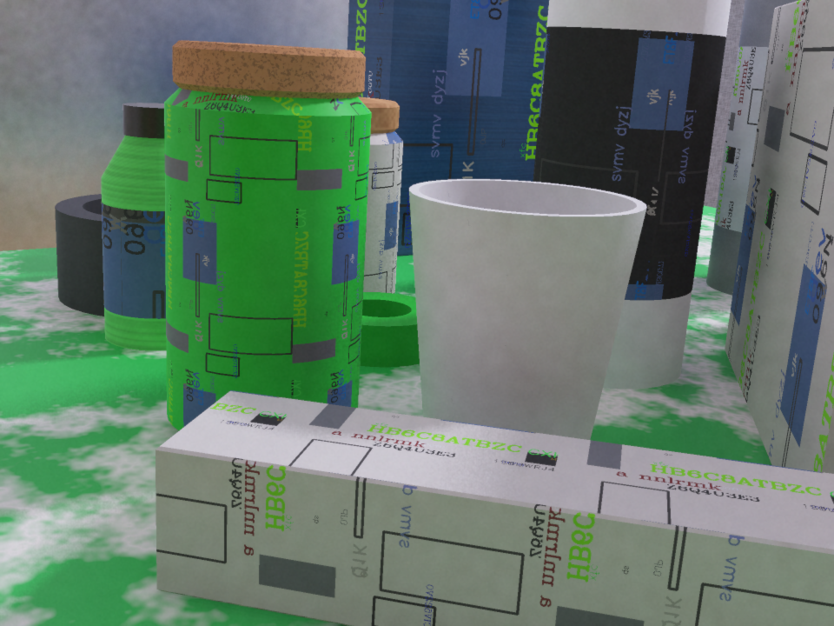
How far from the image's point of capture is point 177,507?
24.6 cm

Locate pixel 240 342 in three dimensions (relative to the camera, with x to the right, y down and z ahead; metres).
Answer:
(-0.057, 0.009, 0.321)

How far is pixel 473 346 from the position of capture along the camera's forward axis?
0.973 ft

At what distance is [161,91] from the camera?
83.6cm

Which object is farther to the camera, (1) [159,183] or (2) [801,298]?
(1) [159,183]

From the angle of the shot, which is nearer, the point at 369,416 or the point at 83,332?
the point at 369,416

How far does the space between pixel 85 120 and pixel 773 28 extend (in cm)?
56.0

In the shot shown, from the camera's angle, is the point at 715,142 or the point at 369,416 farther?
the point at 715,142

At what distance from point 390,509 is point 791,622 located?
0.304ft

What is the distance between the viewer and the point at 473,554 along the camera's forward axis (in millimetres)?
231

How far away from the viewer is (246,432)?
25.5 cm

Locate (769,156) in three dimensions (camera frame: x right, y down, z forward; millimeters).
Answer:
(152, -68, 427)

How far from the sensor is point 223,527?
0.801ft

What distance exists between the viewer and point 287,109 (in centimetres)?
30.5

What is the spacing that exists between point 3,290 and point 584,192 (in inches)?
13.29

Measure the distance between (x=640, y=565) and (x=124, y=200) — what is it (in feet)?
0.954

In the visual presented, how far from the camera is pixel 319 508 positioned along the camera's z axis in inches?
9.33
